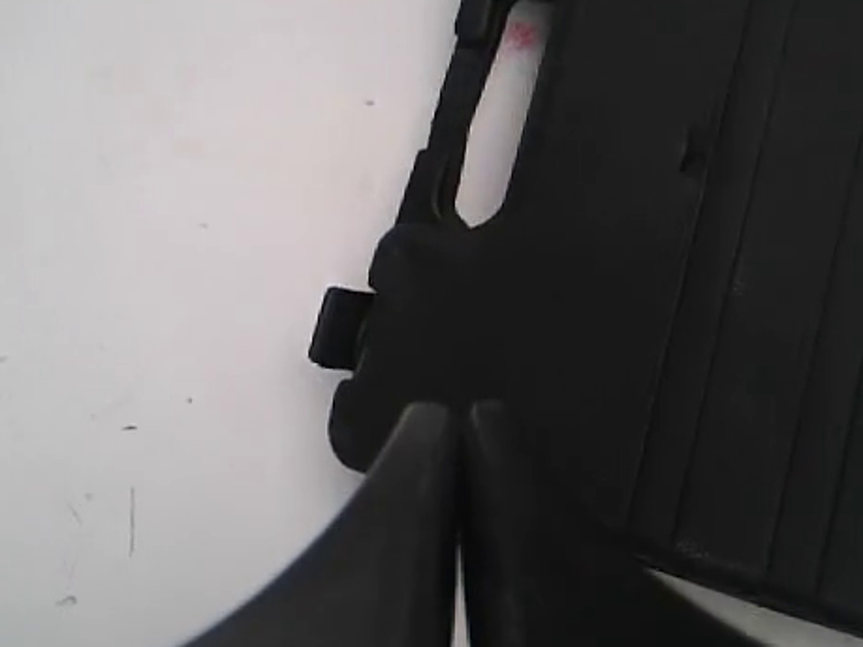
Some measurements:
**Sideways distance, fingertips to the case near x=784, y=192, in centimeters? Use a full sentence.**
Compared with the fingertips, the case near x=784, y=192 sits off to the side by 9.9 cm right.

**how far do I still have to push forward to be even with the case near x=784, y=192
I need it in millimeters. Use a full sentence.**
To be level with the case near x=784, y=192, the gripper must still advance 158 mm.

